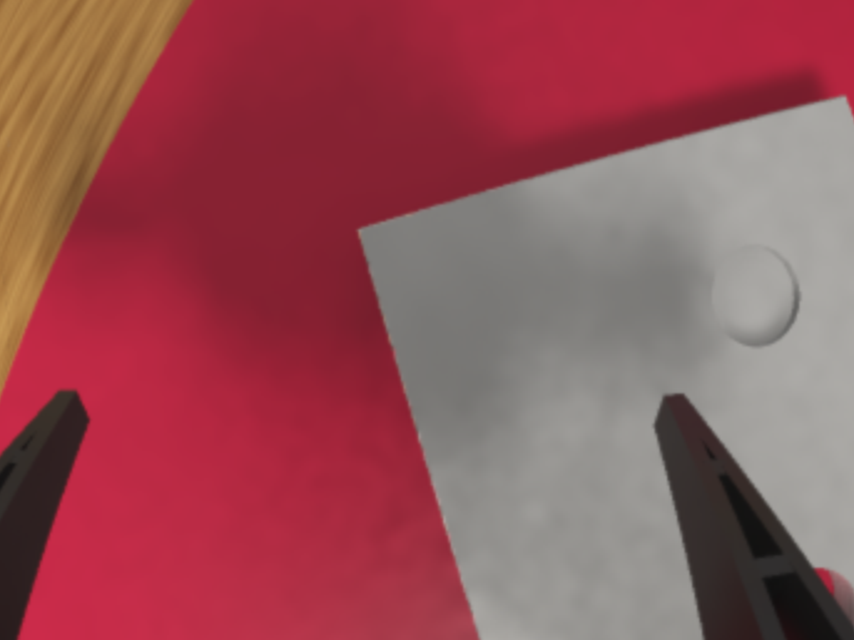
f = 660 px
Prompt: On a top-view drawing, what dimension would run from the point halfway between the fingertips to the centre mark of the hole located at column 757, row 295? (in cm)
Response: 8.4

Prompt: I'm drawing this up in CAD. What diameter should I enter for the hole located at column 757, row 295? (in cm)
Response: 2.2

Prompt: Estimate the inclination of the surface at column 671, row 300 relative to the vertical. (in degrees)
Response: 90

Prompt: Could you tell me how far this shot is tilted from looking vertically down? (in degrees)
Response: 3

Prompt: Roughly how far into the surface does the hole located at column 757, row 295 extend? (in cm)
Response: 0.3

